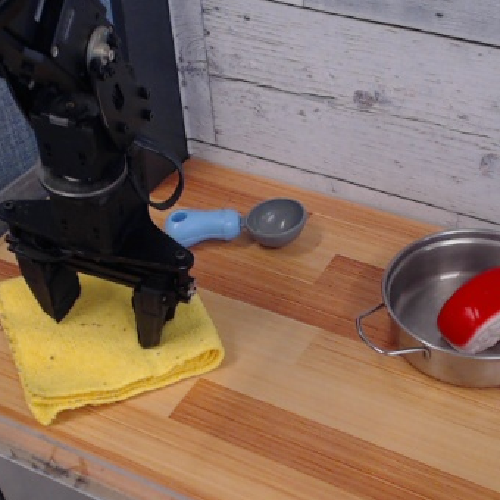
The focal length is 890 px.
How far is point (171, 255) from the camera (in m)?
0.438
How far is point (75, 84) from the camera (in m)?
0.339
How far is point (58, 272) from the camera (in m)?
0.478
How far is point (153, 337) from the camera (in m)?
0.474
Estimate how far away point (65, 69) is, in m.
0.328
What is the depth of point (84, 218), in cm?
41.8
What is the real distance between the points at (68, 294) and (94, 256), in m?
0.070
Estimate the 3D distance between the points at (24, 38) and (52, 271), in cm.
18.2
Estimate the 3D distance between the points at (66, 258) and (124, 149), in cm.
8.8
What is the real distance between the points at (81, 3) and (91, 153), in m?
0.074
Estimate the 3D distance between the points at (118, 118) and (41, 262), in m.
0.110
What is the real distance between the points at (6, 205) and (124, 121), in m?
0.101
